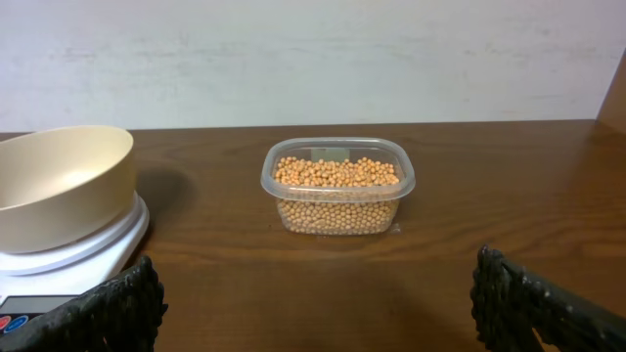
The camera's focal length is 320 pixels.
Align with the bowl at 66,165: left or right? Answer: Left
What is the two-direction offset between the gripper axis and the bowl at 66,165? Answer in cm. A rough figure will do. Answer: Left: 29 cm; down: 7 cm
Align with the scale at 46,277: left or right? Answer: Left
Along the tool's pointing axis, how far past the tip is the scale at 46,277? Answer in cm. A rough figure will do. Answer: 15 cm
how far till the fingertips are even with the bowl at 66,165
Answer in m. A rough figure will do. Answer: 0.27 m
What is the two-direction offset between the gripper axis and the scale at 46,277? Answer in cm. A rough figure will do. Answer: Left: 24 cm; down: 13 cm
